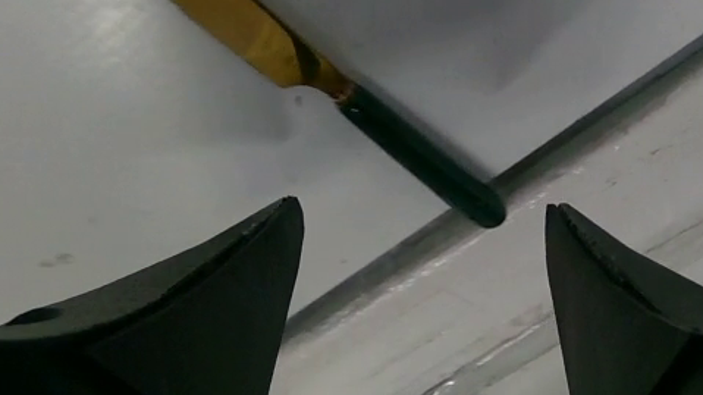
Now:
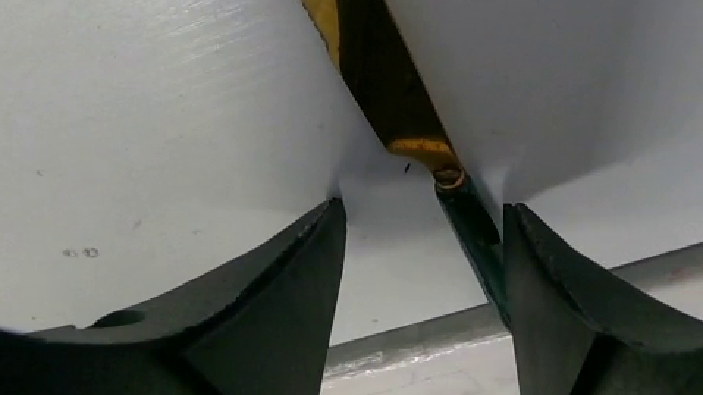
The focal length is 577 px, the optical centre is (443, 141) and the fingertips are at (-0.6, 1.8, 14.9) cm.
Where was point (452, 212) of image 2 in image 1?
[361, 125]
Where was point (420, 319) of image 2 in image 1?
[389, 246]
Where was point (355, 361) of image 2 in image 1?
[345, 307]
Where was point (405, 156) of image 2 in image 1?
[296, 86]
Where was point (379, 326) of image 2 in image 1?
[352, 266]
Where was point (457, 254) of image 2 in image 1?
[396, 168]
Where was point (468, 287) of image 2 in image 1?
[422, 197]
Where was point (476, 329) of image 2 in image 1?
[441, 243]
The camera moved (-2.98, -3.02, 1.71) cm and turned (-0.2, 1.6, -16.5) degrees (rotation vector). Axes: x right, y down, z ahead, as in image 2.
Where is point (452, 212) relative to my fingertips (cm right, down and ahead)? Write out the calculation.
Same point in image 1: (361, 125)
Lens distortion: small
Without the rotation = (361, 125) rotated by (0.2, -1.6, 16.5) degrees = (353, 98)
Disparity in y = 98 − 212 = -114 px
Pixels from centre = 98 − 141 = -43 px
Depth = (focal length × move down − pixels from centre × move ahead) ÷ disparity = (577 × (-3.02) − (-43) × 1.71) ÷ (-114) = (-1742.54 − (-73.53)) ÷ (-114) = -1669.01 ÷ (-114) = 14.6 cm
Right of the camera = (x − centre x) × depth ÷ focal length = (452 − 443) × 14.6 ÷ 577 = 0.2 cm
Down from the camera = (y − centre y) × depth ÷ focal length = (212 − 141) × 14.6 ÷ 577 = 1.8 cm
From the fingertips = (right, down, depth) − fingertips = (0.2, 1.8, 14.6) − (-0.6, 1.8, 14.9) = (0.8, 0.0, -0.3) cm
Is that point where the fingertips would close? yes
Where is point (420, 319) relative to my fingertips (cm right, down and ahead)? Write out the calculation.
Same point in image 1: (389, 246)
Lens distortion: small
Without the rotation = (389, 246) rotated by (0.2, -1.6, 16.5) degrees = (346, 222)
Disparity in y = 222 − 319 = -97 px
Pixels from centre = 222 − 141 = 81 px
Depth = (focal length × move down − pixels from centre × move ahead) ÷ disparity = (577 × (-3.02) − 81 × 1.71) ÷ (-97) = (-1742.54 − 138.51) ÷ (-97) = -1881.05 ÷ (-97) = 19.4 cm
Right of the camera = (x − centre x) × depth ÷ focal length = (420 − 443) × 19.4 ÷ 577 = -0.8 cm
Down from the camera = (y − centre y) × depth ÷ focal length = (319 − 141) × 19.4 ÷ 577 = 6.0 cm
From the fingertips = (right, down, depth) − fingertips = (-0.8, 6.0, 19.4) − (-0.6, 1.8, 14.9) = (-0.2, 4.2, 4.5) cm
Is that point where the fingertips would close? no
